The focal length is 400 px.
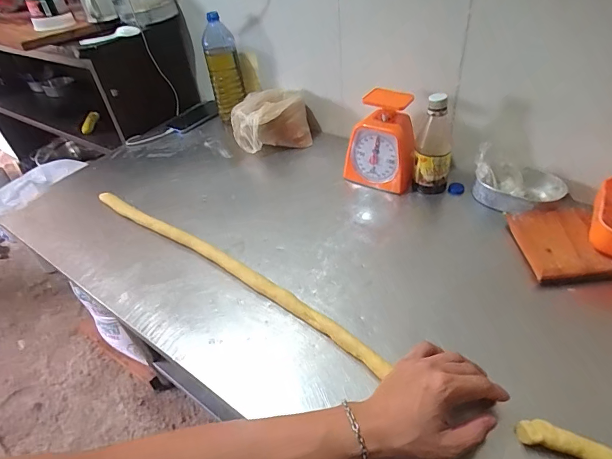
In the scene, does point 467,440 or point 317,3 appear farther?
point 317,3

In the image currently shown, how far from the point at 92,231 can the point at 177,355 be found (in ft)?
1.197

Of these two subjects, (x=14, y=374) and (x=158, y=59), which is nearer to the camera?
(x=158, y=59)

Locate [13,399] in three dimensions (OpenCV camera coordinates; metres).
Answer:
(-0.982, 0.570, 1.324)

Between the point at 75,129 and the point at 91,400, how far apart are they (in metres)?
0.874

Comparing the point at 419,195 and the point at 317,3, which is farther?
the point at 317,3

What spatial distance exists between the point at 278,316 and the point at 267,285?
52 millimetres

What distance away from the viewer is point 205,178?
33.62 inches

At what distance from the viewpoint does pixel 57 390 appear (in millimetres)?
1325

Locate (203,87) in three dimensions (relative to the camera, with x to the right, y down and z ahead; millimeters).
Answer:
(-285, -394, 1095)

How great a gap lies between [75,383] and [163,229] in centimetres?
100.1

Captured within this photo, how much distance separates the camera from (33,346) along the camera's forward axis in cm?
145.0

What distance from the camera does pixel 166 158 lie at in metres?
0.914

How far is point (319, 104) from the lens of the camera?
894mm

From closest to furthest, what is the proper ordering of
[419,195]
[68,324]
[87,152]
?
1. [419,195]
2. [87,152]
3. [68,324]

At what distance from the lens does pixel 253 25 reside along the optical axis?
891mm

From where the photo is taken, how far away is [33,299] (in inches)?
62.75

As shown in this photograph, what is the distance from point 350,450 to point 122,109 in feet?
3.058

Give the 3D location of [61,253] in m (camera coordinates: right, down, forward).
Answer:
(-0.452, 0.044, 0.730)

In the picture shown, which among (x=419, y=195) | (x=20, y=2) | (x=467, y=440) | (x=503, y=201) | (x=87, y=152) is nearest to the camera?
(x=467, y=440)

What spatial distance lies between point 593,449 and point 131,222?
0.738 meters

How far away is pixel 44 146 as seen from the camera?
4.425ft

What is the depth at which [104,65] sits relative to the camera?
2.831 feet
